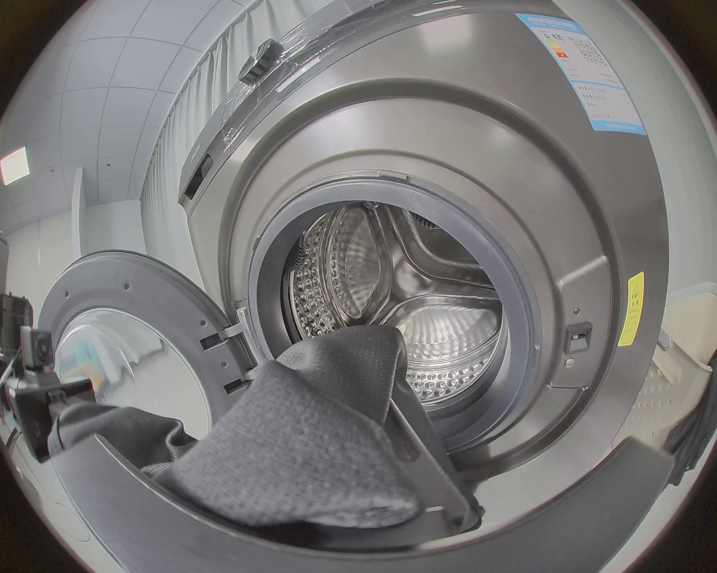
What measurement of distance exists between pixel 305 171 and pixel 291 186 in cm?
2.2

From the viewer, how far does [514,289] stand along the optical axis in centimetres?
10.6

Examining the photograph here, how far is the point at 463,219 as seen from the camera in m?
0.110

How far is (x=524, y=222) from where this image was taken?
96 mm

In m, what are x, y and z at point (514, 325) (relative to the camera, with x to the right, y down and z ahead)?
(0.108, 0.027, 0.111)

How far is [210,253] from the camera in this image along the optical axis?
26.0cm

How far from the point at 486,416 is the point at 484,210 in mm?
177

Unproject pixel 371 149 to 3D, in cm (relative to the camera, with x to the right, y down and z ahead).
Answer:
(0.9, -10.1, 12.6)

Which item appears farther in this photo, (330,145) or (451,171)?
(330,145)

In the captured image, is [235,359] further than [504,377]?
Yes

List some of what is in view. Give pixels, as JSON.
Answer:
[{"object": "lit rectangular ceiling light", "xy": [14, 163]}]

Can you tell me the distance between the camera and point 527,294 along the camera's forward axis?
0.102 meters

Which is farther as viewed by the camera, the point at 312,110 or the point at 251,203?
the point at 251,203

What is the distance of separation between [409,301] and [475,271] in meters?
0.163

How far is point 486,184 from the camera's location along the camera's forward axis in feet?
0.329

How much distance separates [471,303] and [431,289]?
0.094 m

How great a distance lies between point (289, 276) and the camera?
0.286m

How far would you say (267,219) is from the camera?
0.186 m
